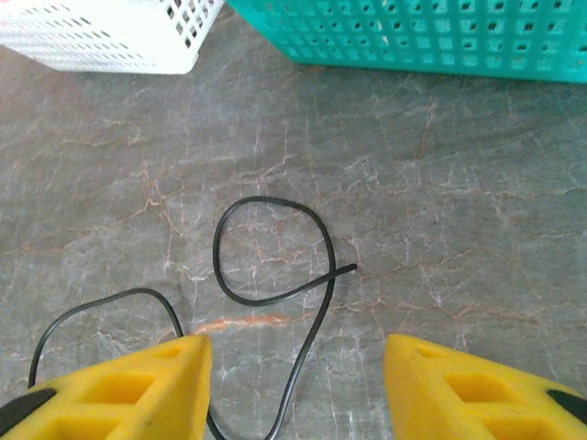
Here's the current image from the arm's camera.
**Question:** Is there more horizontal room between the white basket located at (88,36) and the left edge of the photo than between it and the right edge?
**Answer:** No

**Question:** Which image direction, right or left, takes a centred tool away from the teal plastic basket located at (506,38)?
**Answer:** Left

